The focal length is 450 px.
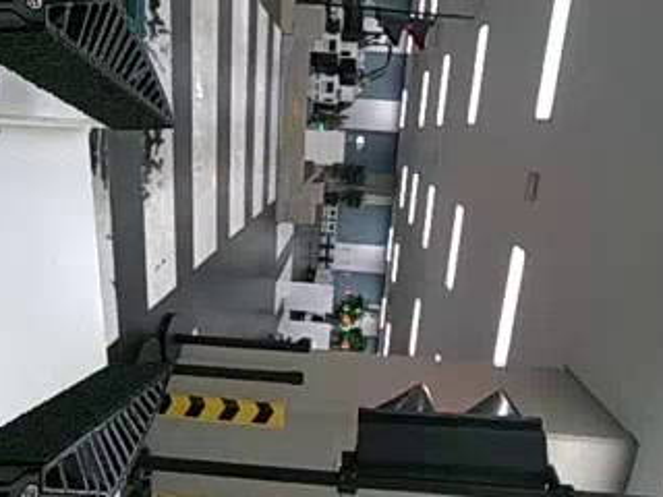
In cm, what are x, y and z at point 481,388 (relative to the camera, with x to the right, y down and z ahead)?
(94.7, 88.4, 282.7)

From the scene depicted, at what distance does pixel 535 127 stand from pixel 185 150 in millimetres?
3033

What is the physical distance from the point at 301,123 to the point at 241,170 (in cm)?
315.7

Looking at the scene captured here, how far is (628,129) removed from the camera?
2.644 metres

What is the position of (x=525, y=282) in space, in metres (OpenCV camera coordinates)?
(1.721, 0.304, 3.978)

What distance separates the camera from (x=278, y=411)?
245.8cm

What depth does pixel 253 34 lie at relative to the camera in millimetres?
4409

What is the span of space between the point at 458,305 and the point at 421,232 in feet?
11.198

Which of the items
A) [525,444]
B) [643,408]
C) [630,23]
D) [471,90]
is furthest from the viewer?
[471,90]

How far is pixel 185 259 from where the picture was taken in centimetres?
301.2

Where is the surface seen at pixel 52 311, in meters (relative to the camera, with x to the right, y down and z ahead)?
(-0.311, 0.071, 0.500)

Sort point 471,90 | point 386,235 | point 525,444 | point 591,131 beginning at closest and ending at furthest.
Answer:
point 525,444
point 591,131
point 471,90
point 386,235

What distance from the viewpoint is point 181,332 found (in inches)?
119.60

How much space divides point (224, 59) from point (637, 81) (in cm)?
283.1

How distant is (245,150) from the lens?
4464 mm

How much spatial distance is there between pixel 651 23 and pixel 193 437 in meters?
3.478

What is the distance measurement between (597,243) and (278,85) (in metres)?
4.428

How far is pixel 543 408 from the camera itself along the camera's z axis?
2.634 meters

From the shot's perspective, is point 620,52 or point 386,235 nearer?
point 620,52

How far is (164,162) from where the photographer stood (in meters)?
2.564

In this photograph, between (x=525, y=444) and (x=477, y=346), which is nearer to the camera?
(x=525, y=444)

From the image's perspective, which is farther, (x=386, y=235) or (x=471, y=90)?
(x=386, y=235)

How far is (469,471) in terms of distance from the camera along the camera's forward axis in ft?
5.483
